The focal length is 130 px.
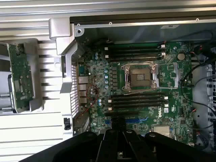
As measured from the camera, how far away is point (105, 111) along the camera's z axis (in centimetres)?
36.2

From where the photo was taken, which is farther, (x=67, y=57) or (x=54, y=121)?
(x=54, y=121)

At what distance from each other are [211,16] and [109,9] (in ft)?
0.802

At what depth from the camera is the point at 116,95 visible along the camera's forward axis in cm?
35.7

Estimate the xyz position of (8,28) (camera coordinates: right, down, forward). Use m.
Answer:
(-0.282, -0.153, 0.374)

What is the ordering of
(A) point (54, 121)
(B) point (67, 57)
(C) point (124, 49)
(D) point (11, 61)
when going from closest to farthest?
(B) point (67, 57)
(D) point (11, 61)
(C) point (124, 49)
(A) point (54, 121)

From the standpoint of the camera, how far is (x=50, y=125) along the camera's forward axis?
37.8cm

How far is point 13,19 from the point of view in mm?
374

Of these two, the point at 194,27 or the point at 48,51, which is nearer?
the point at 194,27

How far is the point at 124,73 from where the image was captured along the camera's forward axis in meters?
0.358

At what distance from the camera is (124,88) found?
36.0 centimetres

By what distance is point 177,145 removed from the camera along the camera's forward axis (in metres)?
0.087

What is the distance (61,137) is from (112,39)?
1.002 ft

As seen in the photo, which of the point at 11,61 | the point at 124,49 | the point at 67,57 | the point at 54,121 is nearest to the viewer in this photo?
the point at 67,57

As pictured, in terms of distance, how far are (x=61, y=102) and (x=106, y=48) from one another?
18.8cm

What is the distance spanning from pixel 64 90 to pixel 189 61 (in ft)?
1.086

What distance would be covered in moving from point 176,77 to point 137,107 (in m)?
0.125

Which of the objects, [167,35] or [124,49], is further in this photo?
[124,49]

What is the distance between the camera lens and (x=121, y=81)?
35.9 centimetres

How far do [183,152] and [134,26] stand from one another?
0.186 m

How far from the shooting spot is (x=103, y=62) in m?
0.358

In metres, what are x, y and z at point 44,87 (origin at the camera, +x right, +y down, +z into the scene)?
(-0.178, 0.013, 0.376)

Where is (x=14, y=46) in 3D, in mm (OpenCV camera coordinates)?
(-215, -84, 305)
